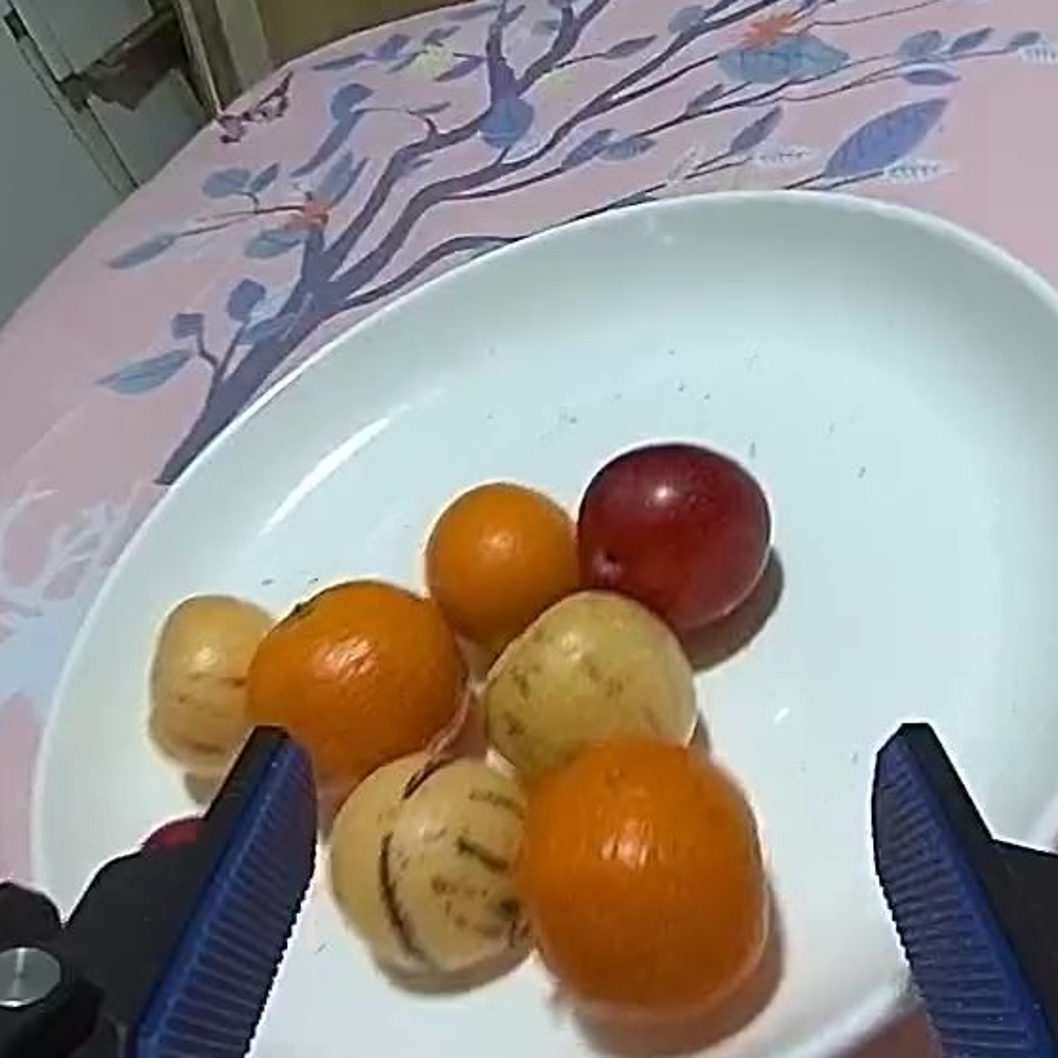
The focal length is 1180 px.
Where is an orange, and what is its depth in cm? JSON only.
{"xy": [640, 868], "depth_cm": 16.2}
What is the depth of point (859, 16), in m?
0.459
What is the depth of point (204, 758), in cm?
24.7
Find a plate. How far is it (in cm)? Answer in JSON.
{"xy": [935, 421], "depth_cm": 25.9}
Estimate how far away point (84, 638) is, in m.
0.286
